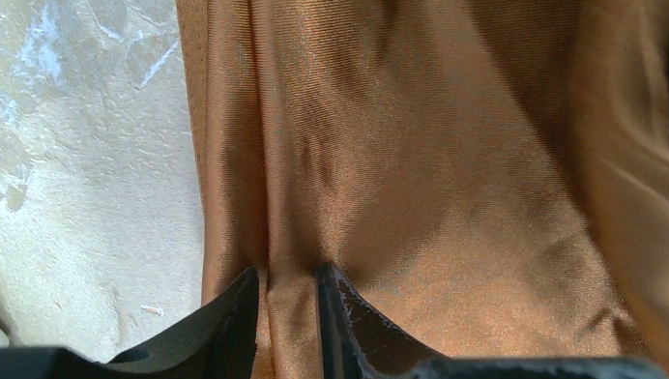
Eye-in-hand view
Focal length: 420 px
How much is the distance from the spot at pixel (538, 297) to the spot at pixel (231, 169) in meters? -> Straight line: 0.113 m.
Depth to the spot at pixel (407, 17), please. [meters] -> That's 0.114 m.
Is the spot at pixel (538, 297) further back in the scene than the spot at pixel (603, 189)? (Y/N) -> Y
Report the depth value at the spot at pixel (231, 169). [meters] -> Looks like 0.132 m.
